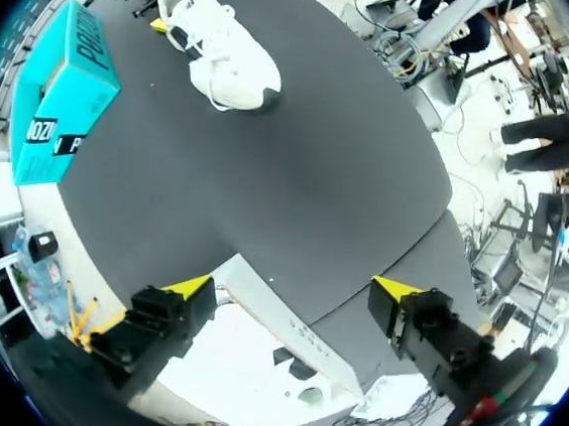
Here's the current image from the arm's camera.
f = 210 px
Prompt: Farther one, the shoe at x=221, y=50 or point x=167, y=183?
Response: point x=167, y=183

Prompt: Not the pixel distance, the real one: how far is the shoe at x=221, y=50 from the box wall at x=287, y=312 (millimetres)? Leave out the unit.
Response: 386

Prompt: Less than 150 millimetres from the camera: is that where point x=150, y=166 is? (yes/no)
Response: no

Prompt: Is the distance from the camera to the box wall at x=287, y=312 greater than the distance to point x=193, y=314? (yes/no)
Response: yes

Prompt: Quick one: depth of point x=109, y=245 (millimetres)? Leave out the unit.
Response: 312

